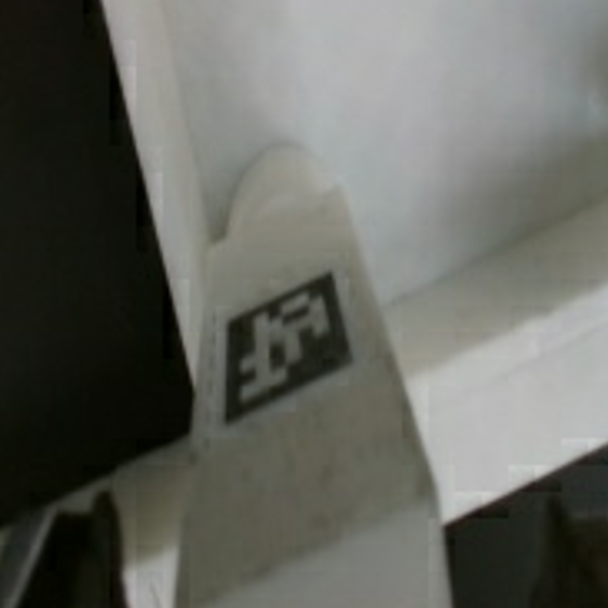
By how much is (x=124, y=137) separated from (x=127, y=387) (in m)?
0.042

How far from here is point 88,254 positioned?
0.479ft

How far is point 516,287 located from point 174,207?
0.295 ft

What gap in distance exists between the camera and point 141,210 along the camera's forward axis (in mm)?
144

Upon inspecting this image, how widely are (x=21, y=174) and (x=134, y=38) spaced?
0.052 metres

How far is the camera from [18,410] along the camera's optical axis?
15.5 centimetres

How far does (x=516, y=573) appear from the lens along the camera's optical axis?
0.598 feet

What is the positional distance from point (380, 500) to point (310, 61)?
91 mm

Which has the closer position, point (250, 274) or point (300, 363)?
point (300, 363)

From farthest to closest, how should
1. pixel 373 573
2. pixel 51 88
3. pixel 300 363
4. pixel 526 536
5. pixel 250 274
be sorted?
pixel 526 536
pixel 51 88
pixel 250 274
pixel 300 363
pixel 373 573

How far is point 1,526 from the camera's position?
16.3 cm

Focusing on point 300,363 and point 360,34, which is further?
point 360,34

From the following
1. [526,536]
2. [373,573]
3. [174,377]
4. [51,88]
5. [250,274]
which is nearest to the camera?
[373,573]

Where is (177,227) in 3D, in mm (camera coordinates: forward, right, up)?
(118, -29, 10)

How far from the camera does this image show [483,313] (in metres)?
0.139

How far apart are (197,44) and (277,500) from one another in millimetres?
89

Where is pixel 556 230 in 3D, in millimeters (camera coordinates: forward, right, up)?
(151, 72, 12)

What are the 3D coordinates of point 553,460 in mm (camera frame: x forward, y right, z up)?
(141, 66, -23)

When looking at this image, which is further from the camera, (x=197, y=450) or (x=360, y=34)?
(x=360, y=34)

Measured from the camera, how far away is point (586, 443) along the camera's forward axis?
0.461 ft

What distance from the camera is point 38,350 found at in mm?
151

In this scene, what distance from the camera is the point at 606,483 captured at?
0.579ft

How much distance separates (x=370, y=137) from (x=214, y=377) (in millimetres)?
73
